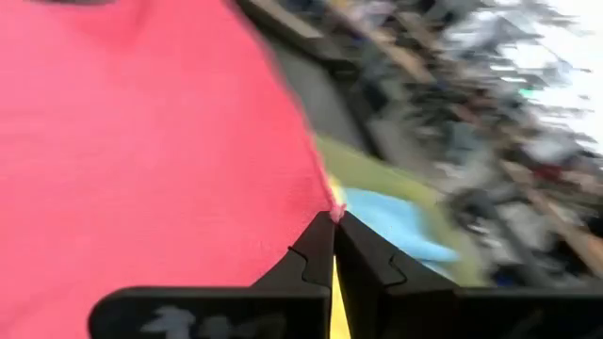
Question: Does the surface at 342,266 lie farther from the camera than the surface at 479,100? Reply YES or NO.
Answer: NO

Question: Determine whether the surface at 390,83 or the surface at 524,200 is closer to the camera.
Answer: Closer: the surface at 524,200

Question: The surface at 340,96 closer than 30 cm to the lens? Reply YES or NO.
Answer: NO

Question: how much further back is the surface at 316,56 compared to the surface at 9,201
Roughly is fine.
Answer: Depth difference is 46 cm.

